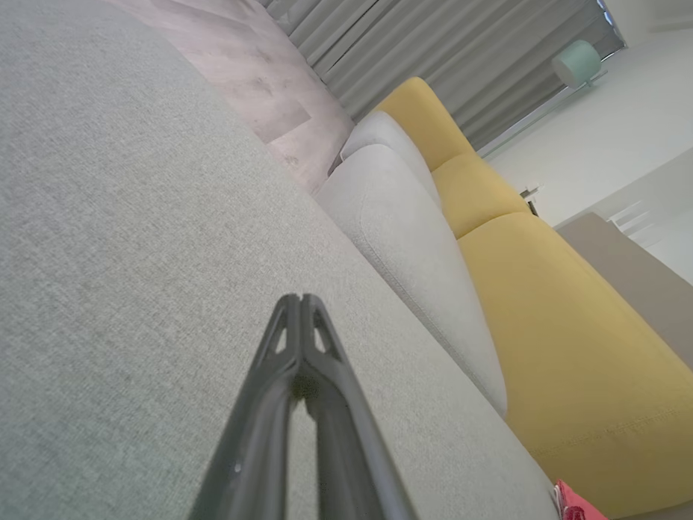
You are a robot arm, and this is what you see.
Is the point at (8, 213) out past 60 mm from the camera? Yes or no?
Yes
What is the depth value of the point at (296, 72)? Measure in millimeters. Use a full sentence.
Relative to the camera, the point at (296, 72) sits at a depth of 2623 mm.
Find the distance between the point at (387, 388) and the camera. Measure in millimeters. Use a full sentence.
Looking through the camera, the point at (387, 388) is about 288 mm away.
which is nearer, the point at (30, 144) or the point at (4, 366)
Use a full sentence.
Of the point at (30, 144) and the point at (4, 366), the lower depth value goes to the point at (4, 366).
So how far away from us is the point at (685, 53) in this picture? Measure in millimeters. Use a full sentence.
The image puts the point at (685, 53) at a depth of 2348 mm.
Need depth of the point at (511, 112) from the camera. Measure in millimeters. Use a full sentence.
The estimated depth of the point at (511, 112) from the camera is 3312 mm.
